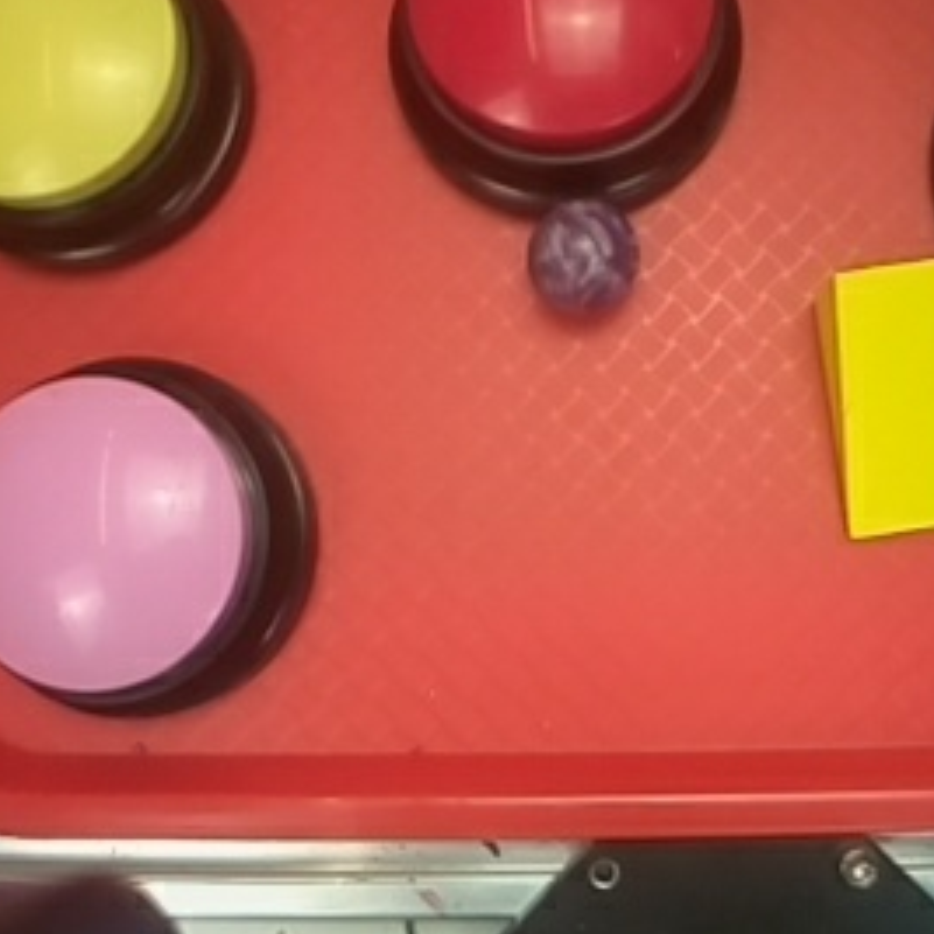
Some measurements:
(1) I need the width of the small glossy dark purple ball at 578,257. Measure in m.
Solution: 0.025 metres
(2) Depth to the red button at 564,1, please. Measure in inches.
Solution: 9.9 inches
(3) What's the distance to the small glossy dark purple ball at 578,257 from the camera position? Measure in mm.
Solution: 262 millimetres
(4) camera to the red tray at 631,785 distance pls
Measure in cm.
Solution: 26.9 centimetres
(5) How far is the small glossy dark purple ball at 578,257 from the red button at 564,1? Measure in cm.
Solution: 5.6 centimetres
